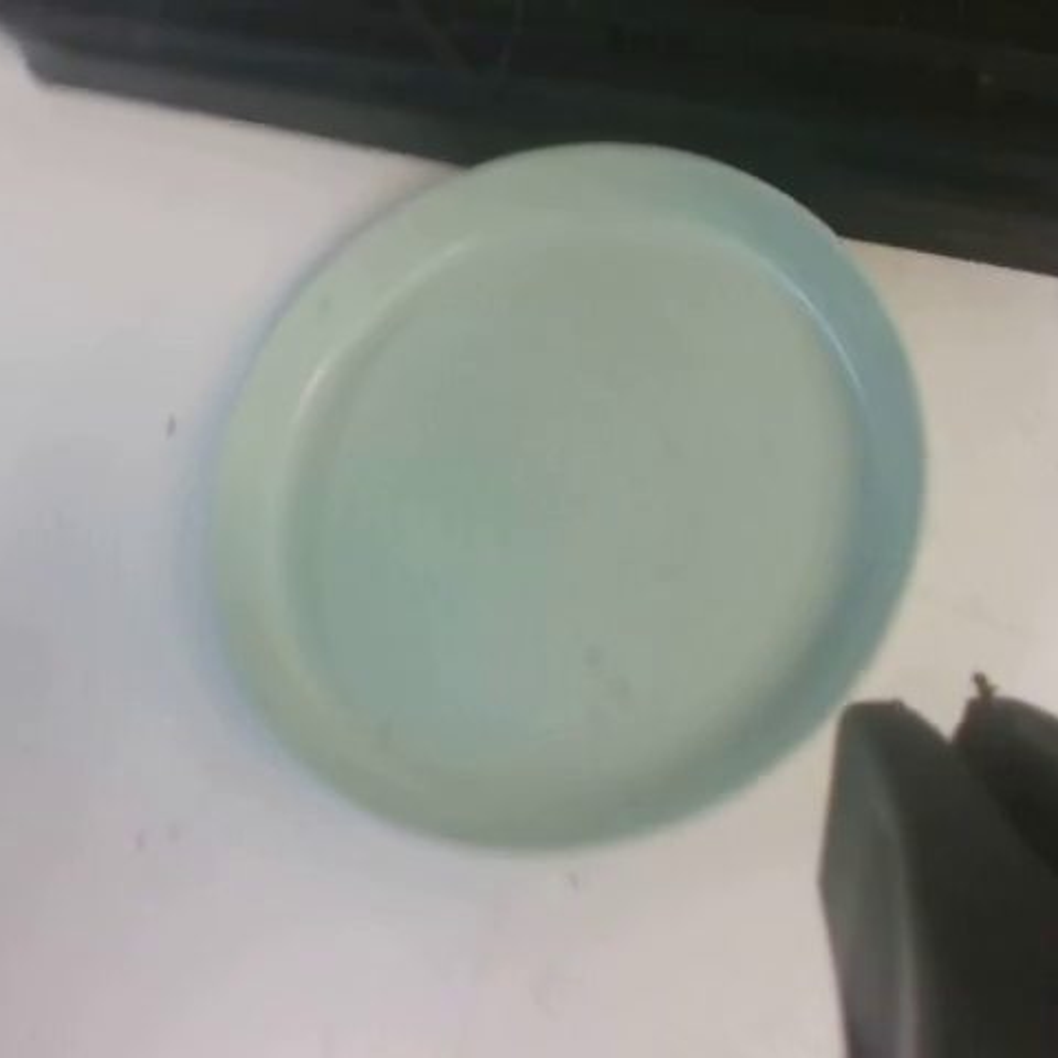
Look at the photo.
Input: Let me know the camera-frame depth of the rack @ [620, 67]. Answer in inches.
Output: 13.6 in
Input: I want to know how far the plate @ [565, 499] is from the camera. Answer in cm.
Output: 35.6 cm
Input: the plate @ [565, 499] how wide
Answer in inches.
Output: 7.8 in
